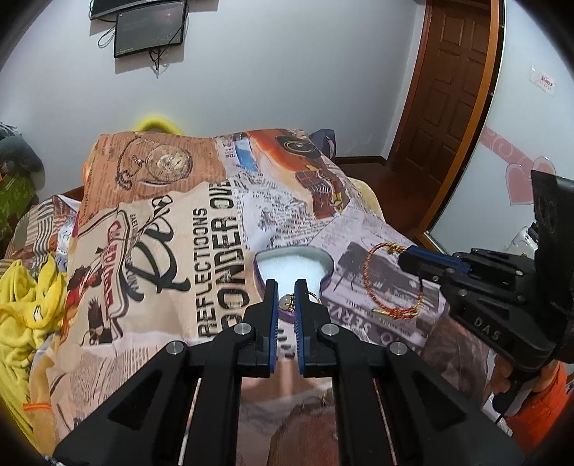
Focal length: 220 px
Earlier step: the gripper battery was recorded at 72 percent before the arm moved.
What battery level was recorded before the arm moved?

The recorded battery level was 72 percent.

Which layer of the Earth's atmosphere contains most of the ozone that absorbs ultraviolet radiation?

The stratosphere contains most of the ozone that absorbs ultraviolet radiation.

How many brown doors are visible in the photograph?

There is one brown door visible.

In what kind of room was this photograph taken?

A bedroom.

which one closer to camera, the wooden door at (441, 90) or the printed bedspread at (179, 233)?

The printed bedspread

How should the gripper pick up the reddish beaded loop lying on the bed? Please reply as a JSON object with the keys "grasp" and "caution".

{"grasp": "pinch one section of the loop gently from above", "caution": "lift slowly and avoid pulling hard, so that the strand does not snap or snag on the fabric"}

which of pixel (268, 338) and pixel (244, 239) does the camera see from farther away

Pixel (244, 239)

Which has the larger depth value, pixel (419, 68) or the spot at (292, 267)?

Pixel (419, 68)

